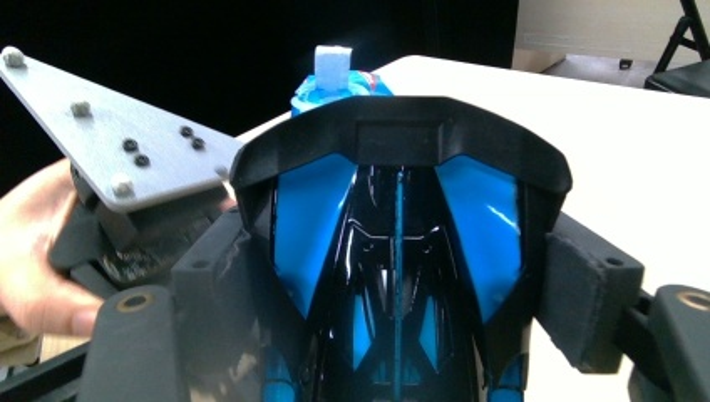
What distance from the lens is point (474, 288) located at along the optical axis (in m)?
0.07

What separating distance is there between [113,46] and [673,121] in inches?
33.35

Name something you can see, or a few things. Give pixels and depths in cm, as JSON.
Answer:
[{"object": "black-and-blue toy car", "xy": [399, 208], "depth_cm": 7.3}]

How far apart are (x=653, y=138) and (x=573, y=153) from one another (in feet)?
0.22

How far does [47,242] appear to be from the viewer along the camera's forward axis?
149 mm

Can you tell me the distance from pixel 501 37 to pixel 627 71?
1.00m

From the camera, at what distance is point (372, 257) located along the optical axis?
0.08 metres

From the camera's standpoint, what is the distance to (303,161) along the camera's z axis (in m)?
0.07

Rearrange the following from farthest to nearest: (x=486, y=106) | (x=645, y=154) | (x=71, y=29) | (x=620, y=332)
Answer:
1. (x=71, y=29)
2. (x=486, y=106)
3. (x=645, y=154)
4. (x=620, y=332)

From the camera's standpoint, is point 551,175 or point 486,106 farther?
point 486,106

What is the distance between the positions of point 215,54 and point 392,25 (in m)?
0.45

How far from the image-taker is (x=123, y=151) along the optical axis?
12.0cm

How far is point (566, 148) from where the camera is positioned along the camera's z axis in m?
0.34

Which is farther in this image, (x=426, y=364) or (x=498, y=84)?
(x=498, y=84)

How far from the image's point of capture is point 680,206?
0.25m

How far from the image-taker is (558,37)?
155.3 centimetres

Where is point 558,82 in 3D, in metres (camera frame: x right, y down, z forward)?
(0.248, -0.143, 0.439)

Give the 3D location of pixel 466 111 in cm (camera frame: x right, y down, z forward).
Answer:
(2.0, -1.6, 6.6)
